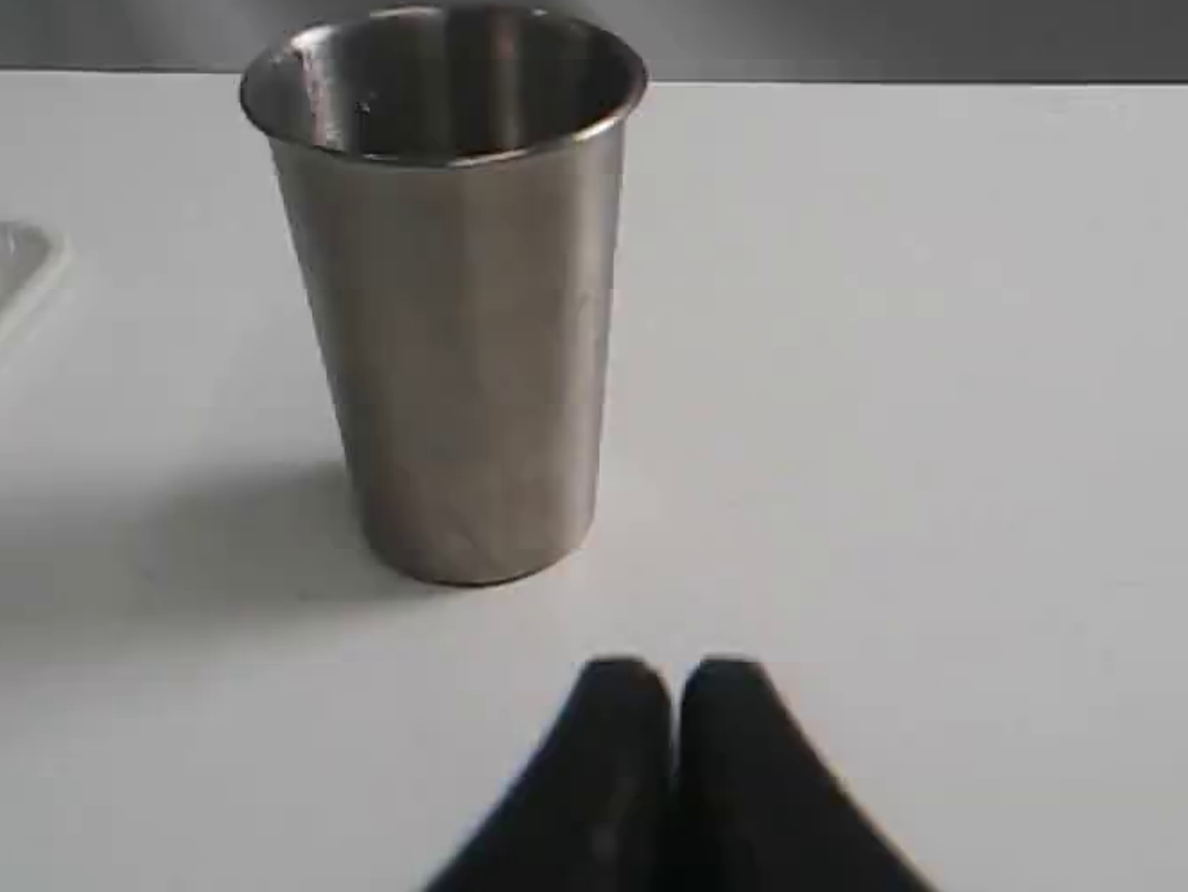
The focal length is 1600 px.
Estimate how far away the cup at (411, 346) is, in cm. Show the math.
Physical size: about 13.8 cm
Edge pixels: (386, 560), (452, 7)
Apparent size = sqrt((452 - 386)^2 + (560 - 7)^2) = 557 px
Depth = focal length * physical size / apparent size = 1600 * 13.8 / 557 = 39.6 cm
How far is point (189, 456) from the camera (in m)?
0.444
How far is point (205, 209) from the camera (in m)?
0.568
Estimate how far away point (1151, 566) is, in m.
0.424
